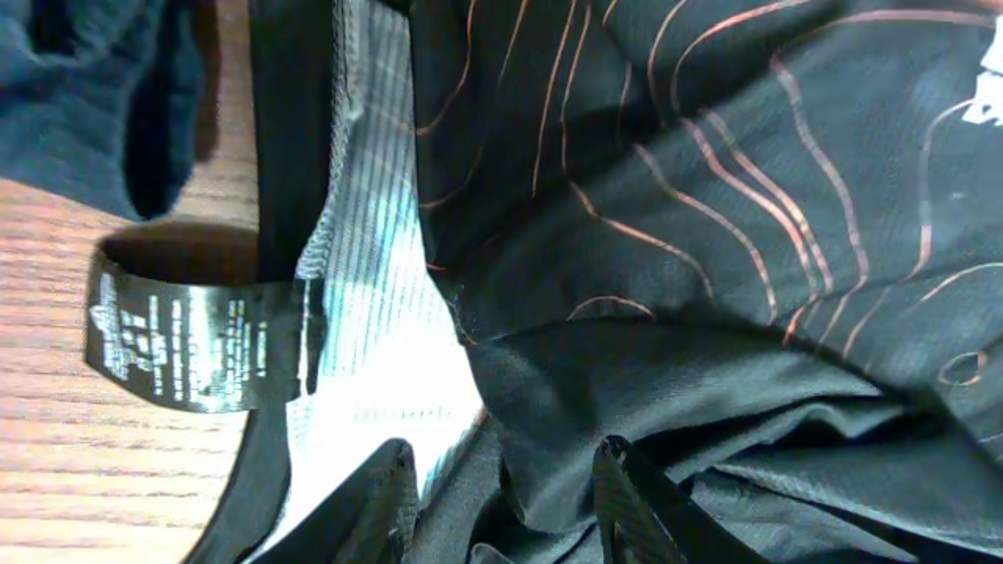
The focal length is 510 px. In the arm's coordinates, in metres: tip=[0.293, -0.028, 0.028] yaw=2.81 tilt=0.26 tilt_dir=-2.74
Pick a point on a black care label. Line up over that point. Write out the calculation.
Black care label: at (198, 339)
Going straight down, the gripper lands at: (472, 376)
Offset right in the picture ≈ -0.057 m
Offset up in the picture ≈ 0.018 m
Picture right, in the arm's axes = (cos(yaw), sin(yaw)) = (cos(2.81), sin(2.81)) = (-0.946, 0.326)
Picture up, in the arm's axes = (-sin(yaw), cos(yaw)) = (-0.326, -0.946)
Move = offset right × picture right + offset up × picture up = -0.057 × (-0.946, 0.326) + 0.018 × (-0.326, -0.946) = (0.048, -0.036) m
Target = tip + move = (0.293, -0.028) + (0.048, -0.036) = (0.341, -0.064) m
Length of the move = √(0.048² + (-0.036)²) = 0.060 m
Already lined up (within 0.02 m)? 0.060 ≥ 0.02, so no
